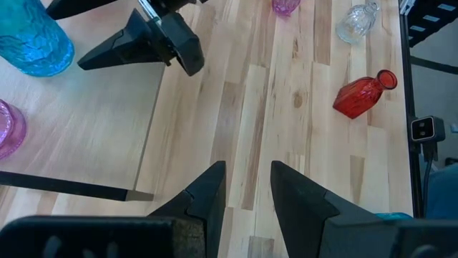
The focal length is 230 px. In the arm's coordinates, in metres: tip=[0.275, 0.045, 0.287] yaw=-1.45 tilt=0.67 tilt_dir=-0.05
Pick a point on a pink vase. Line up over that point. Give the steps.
Pink vase: at (13, 126)
Going straight down, the gripper lands at: (214, 197)
Error right in the image ≈ -0.208 m
Error up in the image ≈ 0.059 m
Image right, in the arm's axes = (cos(yaw), sin(yaw)) = (cos(-1.45), sin(-1.45)) = (0.121, -0.993)
Image up, in the arm's axes = (-sin(yaw), cos(yaw)) = (0.993, 0.121)
Move = error right · image right + error up · image up = -0.208 · (0.121, -0.993) + 0.059 · (0.993, 0.121) = (0.033, 0.214) m
Target = tip + move = (0.275, 0.045) + (0.033, 0.214) = (0.308, 0.259) m
Length of the move = √(0.033² + 0.214²) = 0.217 m
Lined up to begin with (within 0.02 m)? 0.217 ≥ 0.02, so no
